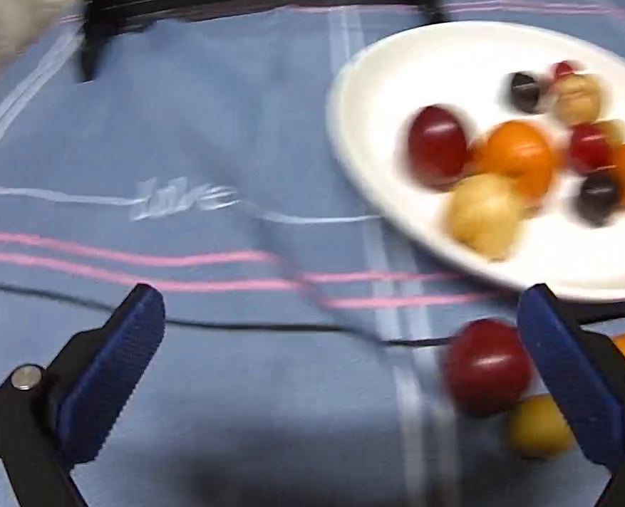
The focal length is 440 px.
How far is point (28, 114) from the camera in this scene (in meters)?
0.300

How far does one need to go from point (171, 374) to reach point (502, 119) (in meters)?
0.248

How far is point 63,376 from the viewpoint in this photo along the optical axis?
75 millimetres

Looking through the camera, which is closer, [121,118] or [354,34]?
[121,118]

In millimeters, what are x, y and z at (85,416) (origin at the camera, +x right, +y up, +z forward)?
(-44, -34, 74)

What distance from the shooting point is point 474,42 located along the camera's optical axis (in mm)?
292

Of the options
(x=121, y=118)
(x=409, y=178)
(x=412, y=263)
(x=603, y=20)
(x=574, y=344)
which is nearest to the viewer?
(x=574, y=344)

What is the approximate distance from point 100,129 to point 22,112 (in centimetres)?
9.8

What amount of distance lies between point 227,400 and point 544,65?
1.034 ft

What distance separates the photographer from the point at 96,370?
8.0cm

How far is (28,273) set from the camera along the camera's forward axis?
210mm

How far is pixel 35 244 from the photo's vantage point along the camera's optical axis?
22.2 centimetres

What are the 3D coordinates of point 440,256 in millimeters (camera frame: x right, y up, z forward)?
(62, -3, 208)

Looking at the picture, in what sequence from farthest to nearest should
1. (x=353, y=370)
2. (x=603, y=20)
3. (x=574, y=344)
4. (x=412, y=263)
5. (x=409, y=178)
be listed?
(x=603, y=20) → (x=409, y=178) → (x=412, y=263) → (x=353, y=370) → (x=574, y=344)

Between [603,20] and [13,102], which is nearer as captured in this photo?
[13,102]

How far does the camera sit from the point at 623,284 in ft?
0.573

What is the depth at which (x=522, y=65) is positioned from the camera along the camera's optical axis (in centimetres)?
28.7

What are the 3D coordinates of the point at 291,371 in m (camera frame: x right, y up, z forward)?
(-0.009, -0.050, 0.179)

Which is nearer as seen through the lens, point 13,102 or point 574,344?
point 574,344

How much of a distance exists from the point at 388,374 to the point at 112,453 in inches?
4.73

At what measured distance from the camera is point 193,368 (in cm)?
18.2

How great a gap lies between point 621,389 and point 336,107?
0.660 feet

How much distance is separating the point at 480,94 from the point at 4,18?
1359mm
